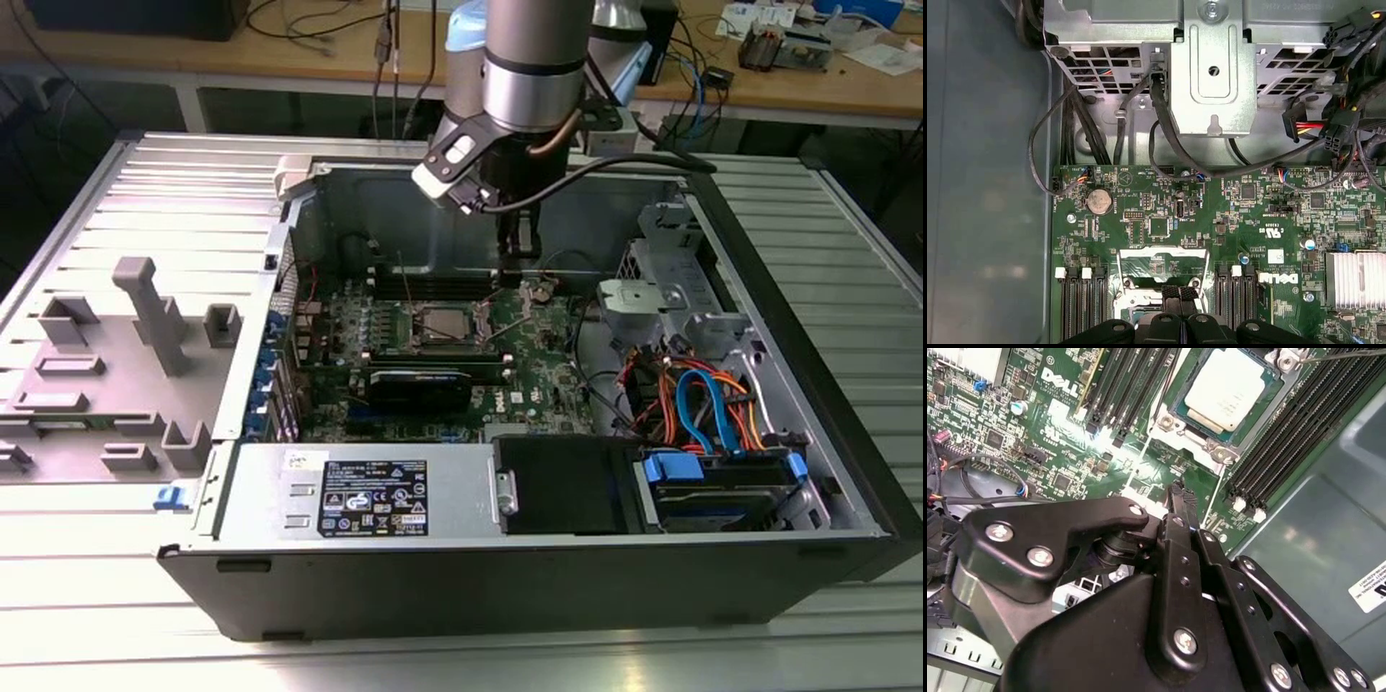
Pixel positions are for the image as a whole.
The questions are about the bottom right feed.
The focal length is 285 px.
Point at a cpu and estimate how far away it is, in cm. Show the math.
Location: (1228, 388)
Endpoints: (1200, 370), (1253, 404)
Apparent size = √((1253 − 1200)² + (404 − 370)²) = 63 px
Physical size ≈ 4.2 cm
Distance = focal length × physical size / apparent size = 285 × 4.2 / 63 = 19.0 cm
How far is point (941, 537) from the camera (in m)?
0.192
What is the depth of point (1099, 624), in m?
0.064
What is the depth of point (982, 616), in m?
0.068
